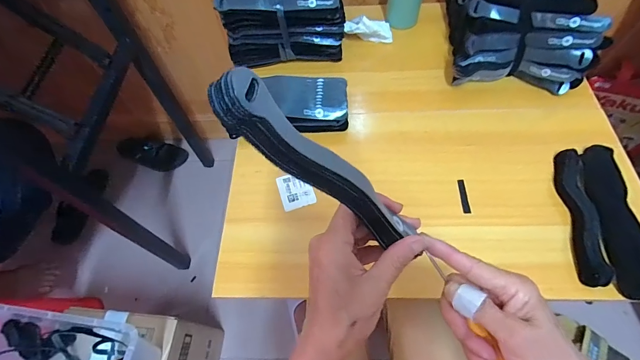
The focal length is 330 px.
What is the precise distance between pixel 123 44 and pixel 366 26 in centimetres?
50.9

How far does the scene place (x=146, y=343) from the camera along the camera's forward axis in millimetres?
584

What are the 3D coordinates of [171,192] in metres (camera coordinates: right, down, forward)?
(-0.491, 0.040, 1.076)

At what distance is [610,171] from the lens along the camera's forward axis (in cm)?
45.3

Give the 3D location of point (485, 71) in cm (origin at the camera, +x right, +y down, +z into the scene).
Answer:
(28.6, -18.7, 56.3)

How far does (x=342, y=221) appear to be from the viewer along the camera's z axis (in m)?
0.232

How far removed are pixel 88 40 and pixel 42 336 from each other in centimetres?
54.3

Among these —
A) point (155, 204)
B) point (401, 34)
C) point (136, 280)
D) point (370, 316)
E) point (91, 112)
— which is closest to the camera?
point (370, 316)

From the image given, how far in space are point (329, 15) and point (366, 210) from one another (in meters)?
0.428

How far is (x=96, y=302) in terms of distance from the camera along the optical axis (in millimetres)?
913

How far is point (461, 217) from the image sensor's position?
45.5 cm

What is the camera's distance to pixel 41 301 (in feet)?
2.691

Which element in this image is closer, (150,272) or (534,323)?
(534,323)

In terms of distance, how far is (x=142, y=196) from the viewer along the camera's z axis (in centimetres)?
109.4

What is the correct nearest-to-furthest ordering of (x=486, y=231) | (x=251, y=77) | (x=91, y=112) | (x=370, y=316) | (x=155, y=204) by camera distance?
(x=251, y=77) < (x=370, y=316) < (x=486, y=231) < (x=91, y=112) < (x=155, y=204)

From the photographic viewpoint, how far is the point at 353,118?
1.815 ft

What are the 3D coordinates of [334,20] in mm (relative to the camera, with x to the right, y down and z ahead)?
(24, -266, 544)

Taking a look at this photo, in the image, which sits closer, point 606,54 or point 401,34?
point 401,34

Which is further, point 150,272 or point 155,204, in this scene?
point 155,204

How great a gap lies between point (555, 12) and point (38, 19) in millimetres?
829

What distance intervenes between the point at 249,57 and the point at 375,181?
12.93 inches

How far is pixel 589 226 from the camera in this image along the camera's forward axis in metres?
0.420

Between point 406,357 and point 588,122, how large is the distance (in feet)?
1.494
